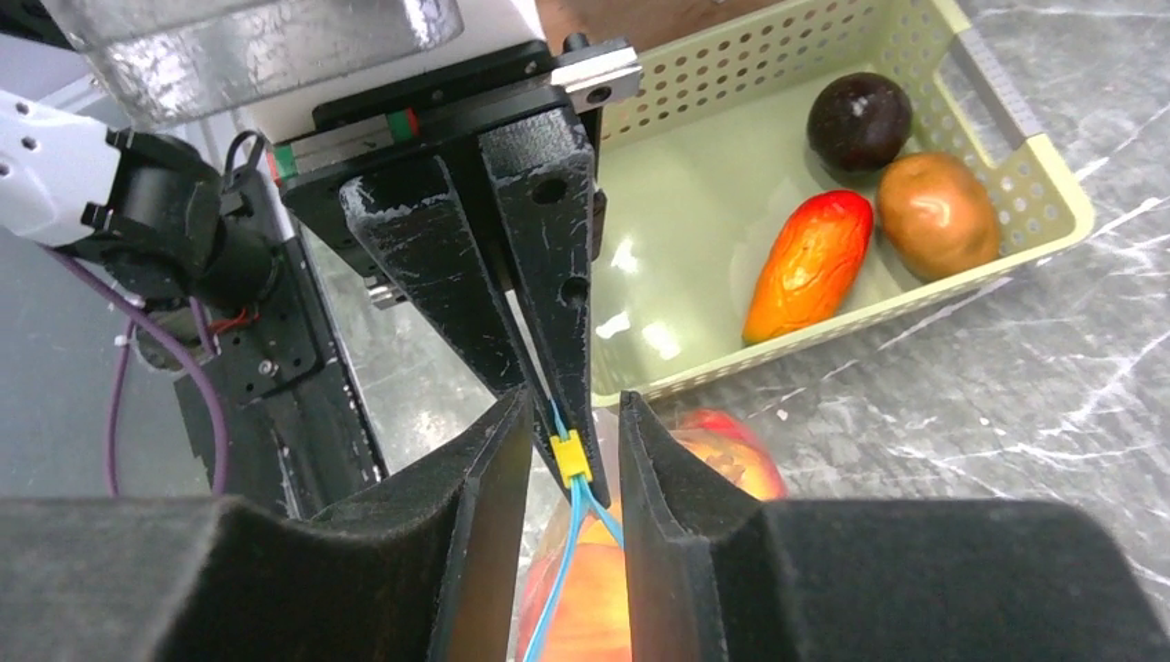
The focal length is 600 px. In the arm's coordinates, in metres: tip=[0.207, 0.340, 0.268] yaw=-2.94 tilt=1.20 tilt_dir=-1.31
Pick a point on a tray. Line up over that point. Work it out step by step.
Tray: at (689, 235)
Where the gripper would land: (586, 417)
Offset right in the image ~ 0.033 m
Offset up in the image ~ 0.172 m
Image right, in the arm's axes = (cos(yaw), sin(yaw)) = (cos(-2.94), sin(-2.94)) = (-0.980, -0.200)
Image up, in the arm's axes = (-sin(yaw), cos(yaw)) = (0.200, -0.980)
Move = offset right * image right + offset up * image up = 0.033 * (-0.980, -0.200) + 0.172 * (0.200, -0.980) = (0.002, -0.175) m
New position = tip + move = (0.207, 0.340) + (0.002, -0.175) = (0.209, 0.165) m
Length of the move = sqrt(0.002**2 + (-0.175)**2) = 0.175 m
Lined up already (within 0.02 m)? 0.175 >= 0.02, so no
